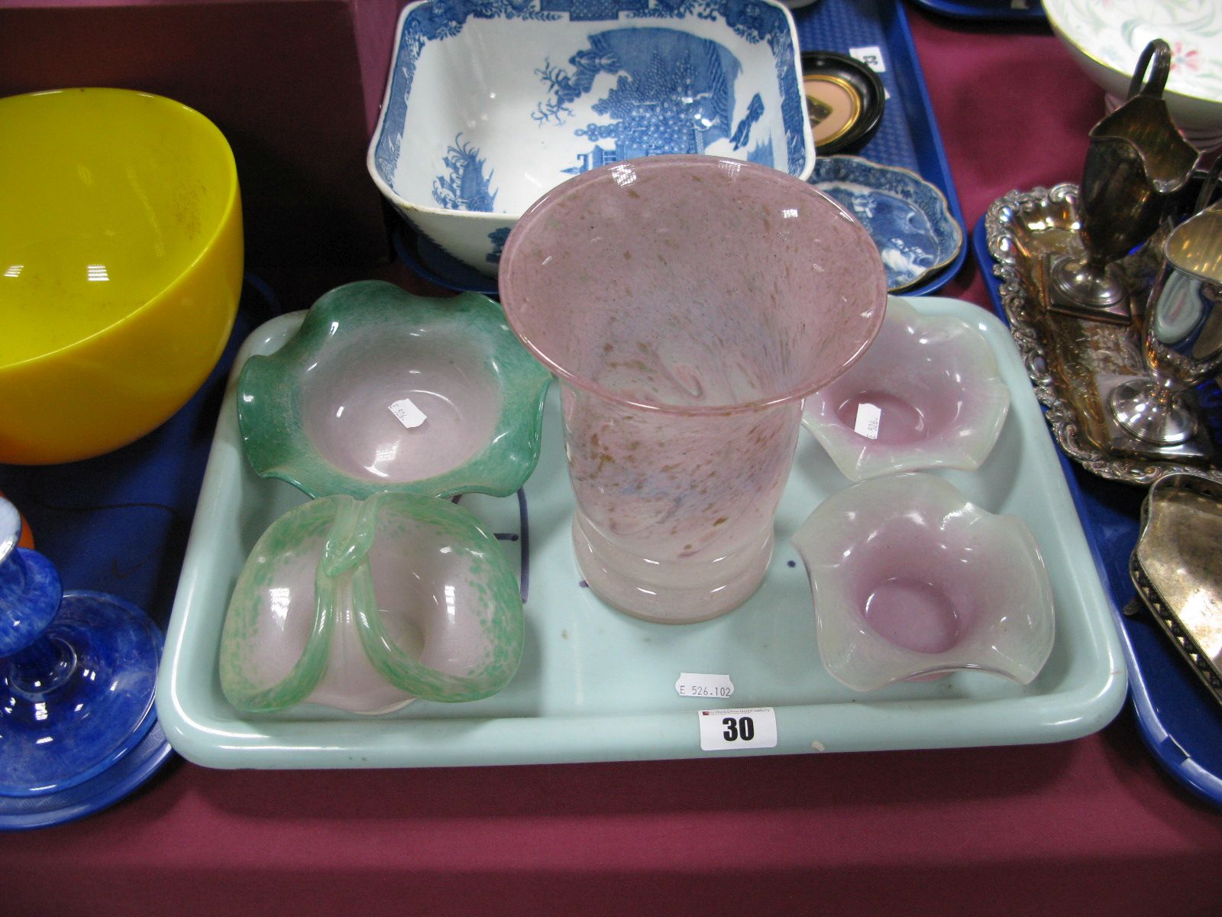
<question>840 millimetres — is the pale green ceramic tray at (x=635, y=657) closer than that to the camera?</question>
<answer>Yes.</answer>
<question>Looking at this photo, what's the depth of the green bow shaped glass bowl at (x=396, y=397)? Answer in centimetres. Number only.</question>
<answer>63.5</answer>
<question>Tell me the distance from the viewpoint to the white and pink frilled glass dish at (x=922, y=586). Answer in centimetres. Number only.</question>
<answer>56.7</answer>
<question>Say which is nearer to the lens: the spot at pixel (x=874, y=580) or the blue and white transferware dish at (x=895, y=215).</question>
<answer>spot at pixel (x=874, y=580)</answer>
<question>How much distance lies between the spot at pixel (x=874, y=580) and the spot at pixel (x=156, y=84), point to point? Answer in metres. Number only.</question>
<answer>0.452</answer>
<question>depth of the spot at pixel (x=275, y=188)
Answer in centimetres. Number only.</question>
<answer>67.3</answer>
